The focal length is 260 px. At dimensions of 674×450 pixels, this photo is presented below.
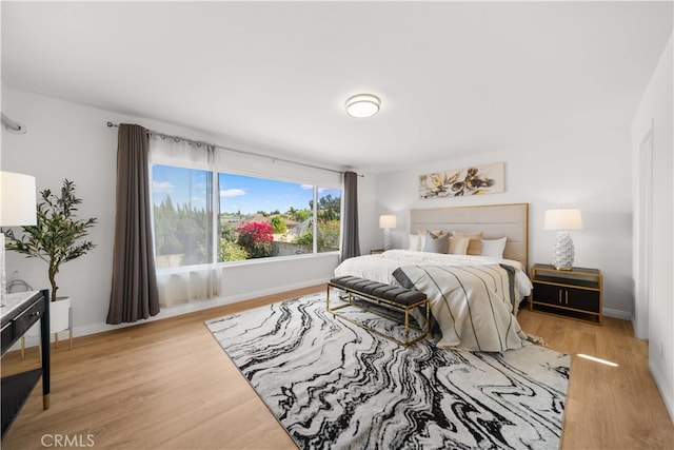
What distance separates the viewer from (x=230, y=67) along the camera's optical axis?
206cm

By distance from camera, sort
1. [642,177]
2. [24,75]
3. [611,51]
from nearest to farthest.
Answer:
[611,51] < [24,75] < [642,177]

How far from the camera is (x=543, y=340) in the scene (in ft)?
8.57

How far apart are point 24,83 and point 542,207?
6213 mm

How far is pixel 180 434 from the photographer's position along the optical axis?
1482mm

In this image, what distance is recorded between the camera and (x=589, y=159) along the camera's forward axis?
347 centimetres

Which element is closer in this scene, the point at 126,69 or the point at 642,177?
the point at 126,69

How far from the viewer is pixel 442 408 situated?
168 centimetres

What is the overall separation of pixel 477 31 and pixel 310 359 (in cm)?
276

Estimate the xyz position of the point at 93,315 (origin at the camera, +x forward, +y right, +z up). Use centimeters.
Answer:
(281, -267, -99)

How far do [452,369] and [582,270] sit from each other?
259 cm

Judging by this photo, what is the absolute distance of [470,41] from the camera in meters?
1.74

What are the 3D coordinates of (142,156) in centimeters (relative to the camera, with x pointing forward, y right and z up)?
(295, -223, 79)

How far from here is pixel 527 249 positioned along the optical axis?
3.92 metres

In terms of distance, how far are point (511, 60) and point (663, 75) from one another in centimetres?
107

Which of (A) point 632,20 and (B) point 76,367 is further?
(B) point 76,367

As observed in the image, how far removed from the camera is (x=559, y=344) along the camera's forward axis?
8.36 feet

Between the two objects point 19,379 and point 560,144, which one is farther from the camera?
point 560,144

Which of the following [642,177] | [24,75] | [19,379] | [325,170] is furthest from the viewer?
[325,170]

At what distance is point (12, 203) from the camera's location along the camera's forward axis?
1.51m

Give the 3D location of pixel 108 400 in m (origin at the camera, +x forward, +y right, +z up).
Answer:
(1.76, -1.56, -1.21)

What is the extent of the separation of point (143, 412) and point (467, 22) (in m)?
3.20

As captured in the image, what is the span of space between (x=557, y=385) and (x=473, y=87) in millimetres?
2503
